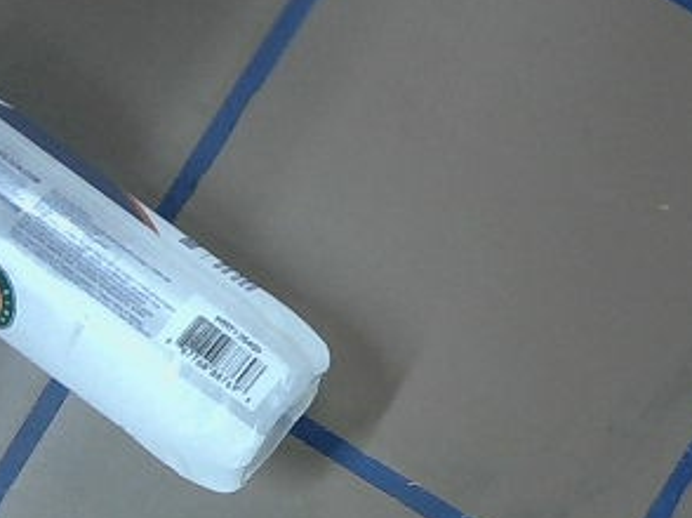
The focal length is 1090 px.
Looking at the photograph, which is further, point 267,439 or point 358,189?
point 358,189

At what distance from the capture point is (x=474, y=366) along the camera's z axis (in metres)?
0.456

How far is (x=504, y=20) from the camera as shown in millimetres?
465

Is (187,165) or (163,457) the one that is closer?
(163,457)

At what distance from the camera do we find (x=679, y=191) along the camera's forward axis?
45.2 centimetres

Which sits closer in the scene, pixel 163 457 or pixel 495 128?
pixel 163 457

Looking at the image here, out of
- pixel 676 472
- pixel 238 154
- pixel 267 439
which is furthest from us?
pixel 238 154

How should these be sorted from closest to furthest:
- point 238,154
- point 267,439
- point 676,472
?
point 267,439
point 676,472
point 238,154

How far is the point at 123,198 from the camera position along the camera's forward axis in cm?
43.1

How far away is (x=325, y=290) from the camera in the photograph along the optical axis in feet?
1.527

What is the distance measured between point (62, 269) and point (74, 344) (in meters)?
0.028

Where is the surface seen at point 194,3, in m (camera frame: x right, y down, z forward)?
(-0.064, -0.107, 0.479)

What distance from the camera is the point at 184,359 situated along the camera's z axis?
0.399 metres

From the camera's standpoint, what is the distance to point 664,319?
17.66 inches

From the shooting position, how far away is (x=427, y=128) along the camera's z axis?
1.526 ft

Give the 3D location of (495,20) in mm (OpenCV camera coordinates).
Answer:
(63, -100, 466)

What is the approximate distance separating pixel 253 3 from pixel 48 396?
0.618 ft

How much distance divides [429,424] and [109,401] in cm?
13.2

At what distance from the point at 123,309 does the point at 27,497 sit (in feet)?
0.403

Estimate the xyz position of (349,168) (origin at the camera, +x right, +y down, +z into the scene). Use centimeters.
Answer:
(0.2, -3.8, 46.7)

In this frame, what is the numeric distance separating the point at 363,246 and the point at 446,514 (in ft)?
0.389

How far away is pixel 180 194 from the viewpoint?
47.5 centimetres
